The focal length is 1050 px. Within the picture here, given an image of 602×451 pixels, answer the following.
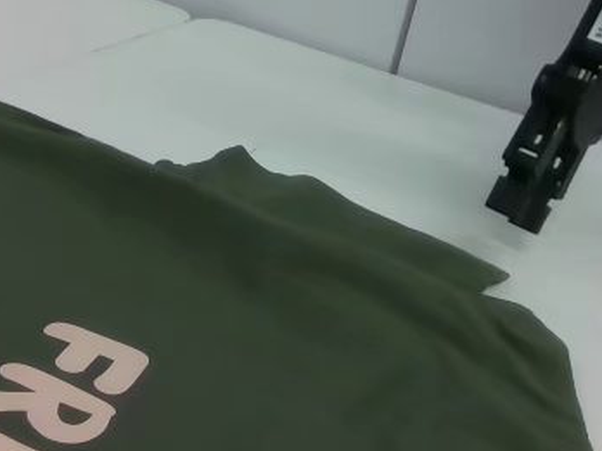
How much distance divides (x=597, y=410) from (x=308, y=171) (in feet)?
0.79

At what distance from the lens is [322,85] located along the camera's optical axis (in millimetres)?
804

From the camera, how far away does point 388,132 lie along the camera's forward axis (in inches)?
29.22

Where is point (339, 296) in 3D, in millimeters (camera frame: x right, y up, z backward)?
(18, -33, -494)

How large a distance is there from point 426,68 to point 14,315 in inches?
20.13

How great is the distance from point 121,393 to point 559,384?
0.635ft

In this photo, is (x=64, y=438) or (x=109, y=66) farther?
(x=109, y=66)

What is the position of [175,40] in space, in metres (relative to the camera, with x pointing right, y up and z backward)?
(-0.099, 0.147, -0.829)

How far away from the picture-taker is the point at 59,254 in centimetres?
48.1

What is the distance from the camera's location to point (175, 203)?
21.12 inches

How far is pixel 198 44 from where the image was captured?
0.83 meters

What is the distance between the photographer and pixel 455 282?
1.735ft

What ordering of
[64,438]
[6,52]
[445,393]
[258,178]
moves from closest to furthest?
[64,438]
[445,393]
[258,178]
[6,52]

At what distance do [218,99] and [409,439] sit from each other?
0.37 m

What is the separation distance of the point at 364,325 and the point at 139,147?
0.684 feet

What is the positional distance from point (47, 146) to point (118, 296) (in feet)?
0.47

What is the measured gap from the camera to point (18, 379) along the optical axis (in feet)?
1.29

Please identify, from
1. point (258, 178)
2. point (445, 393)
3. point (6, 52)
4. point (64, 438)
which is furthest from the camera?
point (6, 52)

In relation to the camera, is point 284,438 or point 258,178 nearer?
point 284,438

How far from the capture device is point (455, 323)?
49.0 centimetres

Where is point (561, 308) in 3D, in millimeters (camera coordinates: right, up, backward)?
(133, -42, -552)

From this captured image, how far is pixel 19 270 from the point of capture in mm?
461

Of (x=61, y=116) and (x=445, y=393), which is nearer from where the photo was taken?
(x=445, y=393)
